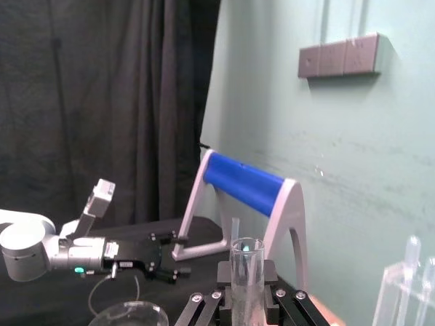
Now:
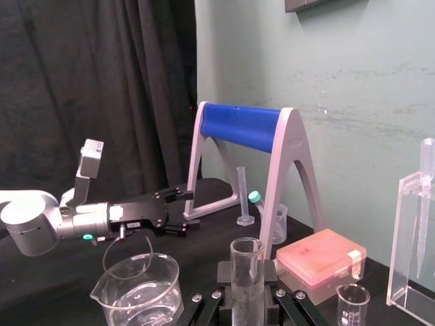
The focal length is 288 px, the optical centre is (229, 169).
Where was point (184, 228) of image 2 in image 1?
[175, 275]
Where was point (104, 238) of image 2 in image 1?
[93, 271]
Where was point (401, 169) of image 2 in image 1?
[385, 243]
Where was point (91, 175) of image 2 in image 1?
[97, 214]
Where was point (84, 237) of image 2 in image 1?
[75, 270]
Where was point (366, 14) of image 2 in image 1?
[370, 96]
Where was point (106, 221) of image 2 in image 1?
[100, 257]
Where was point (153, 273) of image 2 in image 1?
[141, 322]
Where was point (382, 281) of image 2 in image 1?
out of view
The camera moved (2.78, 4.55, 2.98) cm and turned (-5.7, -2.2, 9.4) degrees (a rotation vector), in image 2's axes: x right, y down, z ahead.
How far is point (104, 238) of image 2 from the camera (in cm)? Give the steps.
Same point in image 1: (93, 271)
Lens distortion: small
Corrected for the turn = (93, 271) rotated by (5.7, 2.2, -9.4) degrees = (126, 257)
Disparity in x = 126 - 104 = 22 px
Pixels from centre = 126 - 229 = -103 px
Depth = (focal length * move right - pixels from centre * move ahead) / disparity = (288 * 2.78 - (-103) * 2.98) / 22 = (800.64 - (-306.94)) / 22 = 1107.58 / 22 = 50.3 cm
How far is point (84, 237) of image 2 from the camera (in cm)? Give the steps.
Same point in image 1: (75, 270)
Lens distortion: small
Corrected for the turn = (75, 270) rotated by (5.7, 2.2, -9.4) degrees = (109, 259)
Disparity in x = 109 - 84 = 25 px
Pixels from centre = 109 - 229 = -120 px
Depth = (focal length * move right - pixels from centre * move ahead) / disparity = (288 * 2.78 - (-120) * 2.98) / 25 = (800.64 - (-357.6)) / 25 = 1158.24 / 25 = 46.3 cm
